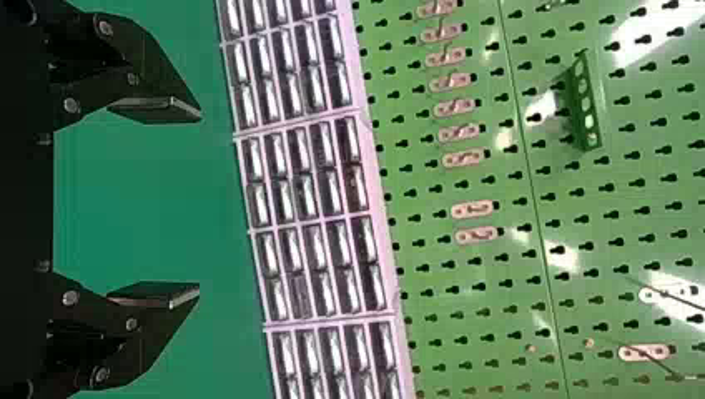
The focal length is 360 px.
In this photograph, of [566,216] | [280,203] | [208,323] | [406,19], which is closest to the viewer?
[208,323]

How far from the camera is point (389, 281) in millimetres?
616

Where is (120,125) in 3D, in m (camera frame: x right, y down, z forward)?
(-0.251, -0.083, 0.381)

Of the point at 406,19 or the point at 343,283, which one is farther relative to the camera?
the point at 406,19

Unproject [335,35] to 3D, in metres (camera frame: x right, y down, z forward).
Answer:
(-0.031, -0.270, 0.577)

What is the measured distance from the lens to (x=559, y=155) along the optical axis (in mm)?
656

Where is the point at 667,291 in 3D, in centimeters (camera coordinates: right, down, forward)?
(54.9, 15.6, 62.2)

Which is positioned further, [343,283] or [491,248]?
[491,248]

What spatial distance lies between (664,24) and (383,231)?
0.609 metres

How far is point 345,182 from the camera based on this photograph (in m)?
0.576

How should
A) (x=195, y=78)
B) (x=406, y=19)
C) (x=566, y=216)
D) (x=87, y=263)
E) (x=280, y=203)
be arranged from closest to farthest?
(x=87, y=263) → (x=195, y=78) → (x=280, y=203) → (x=566, y=216) → (x=406, y=19)

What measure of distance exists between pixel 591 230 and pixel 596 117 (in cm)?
20.3

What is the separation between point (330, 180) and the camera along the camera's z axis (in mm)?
581

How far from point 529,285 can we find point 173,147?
0.639 metres

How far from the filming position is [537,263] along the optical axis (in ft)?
2.183

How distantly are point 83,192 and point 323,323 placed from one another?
389 millimetres

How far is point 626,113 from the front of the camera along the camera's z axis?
0.632 metres

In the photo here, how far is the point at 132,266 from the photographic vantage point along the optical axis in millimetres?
365

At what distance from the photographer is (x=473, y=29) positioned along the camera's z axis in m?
0.683

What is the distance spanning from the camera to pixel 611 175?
0.638 meters

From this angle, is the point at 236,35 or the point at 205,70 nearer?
the point at 205,70

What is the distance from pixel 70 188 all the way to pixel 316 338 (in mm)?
408

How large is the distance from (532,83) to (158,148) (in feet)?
2.079
